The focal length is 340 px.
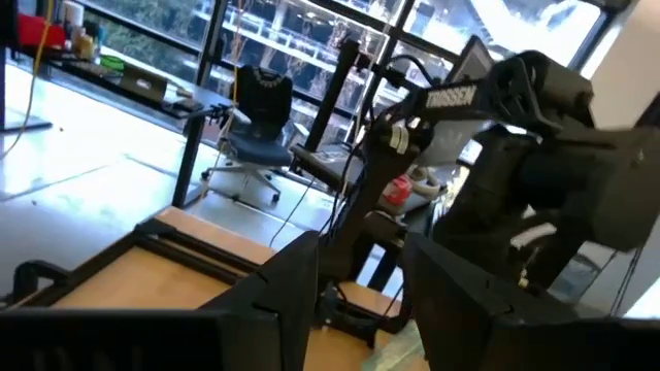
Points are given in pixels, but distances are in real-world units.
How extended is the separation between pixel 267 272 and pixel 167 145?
3.50 m

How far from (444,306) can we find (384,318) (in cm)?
65.0

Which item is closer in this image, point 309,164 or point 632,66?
point 309,164

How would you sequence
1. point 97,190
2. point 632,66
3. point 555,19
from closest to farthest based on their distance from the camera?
1. point 97,190
2. point 632,66
3. point 555,19

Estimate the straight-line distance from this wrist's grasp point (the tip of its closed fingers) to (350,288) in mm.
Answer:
731

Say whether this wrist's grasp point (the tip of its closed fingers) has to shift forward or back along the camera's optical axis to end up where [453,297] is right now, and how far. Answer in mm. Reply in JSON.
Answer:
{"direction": "back", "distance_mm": 39}

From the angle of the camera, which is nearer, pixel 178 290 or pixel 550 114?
pixel 550 114

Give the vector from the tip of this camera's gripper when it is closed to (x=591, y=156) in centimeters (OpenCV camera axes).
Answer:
(15.9, -4.0, 10.6)

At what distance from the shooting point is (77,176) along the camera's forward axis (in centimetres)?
220.7

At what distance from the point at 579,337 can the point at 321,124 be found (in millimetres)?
1200

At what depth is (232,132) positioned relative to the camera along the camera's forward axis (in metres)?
2.81

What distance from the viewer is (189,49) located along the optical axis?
342.3cm

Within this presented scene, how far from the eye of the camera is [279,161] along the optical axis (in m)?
2.90

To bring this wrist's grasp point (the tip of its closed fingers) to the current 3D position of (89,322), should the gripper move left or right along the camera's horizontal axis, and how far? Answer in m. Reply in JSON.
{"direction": "left", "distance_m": 0.036}

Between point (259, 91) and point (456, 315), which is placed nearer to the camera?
point (456, 315)

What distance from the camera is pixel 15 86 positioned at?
2869 millimetres

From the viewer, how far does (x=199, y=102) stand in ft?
6.81

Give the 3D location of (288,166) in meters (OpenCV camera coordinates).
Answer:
(-0.403, -0.201, 3.014)

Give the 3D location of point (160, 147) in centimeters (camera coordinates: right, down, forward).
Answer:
(-159.8, -37.8, 307.5)

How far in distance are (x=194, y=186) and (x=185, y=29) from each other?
5.931 ft

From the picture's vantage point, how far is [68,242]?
168.7cm

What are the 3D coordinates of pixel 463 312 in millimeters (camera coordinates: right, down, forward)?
(26, 25, 66)

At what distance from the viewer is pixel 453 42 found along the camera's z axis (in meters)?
3.31

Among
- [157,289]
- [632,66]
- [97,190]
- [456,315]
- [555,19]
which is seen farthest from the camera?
[555,19]

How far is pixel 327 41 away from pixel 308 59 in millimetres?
248

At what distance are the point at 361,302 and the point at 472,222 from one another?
0.54 meters

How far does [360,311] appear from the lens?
71.4 cm
